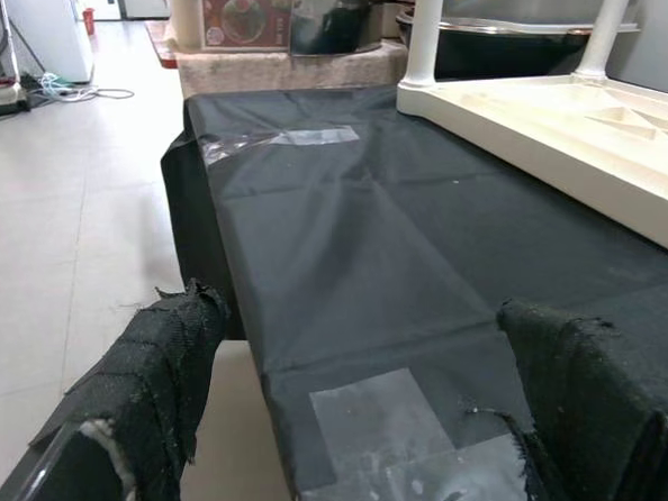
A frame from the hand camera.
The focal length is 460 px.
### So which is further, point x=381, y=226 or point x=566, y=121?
point x=566, y=121

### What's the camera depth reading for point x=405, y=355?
26.5 cm

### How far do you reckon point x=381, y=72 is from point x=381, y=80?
1.8 cm

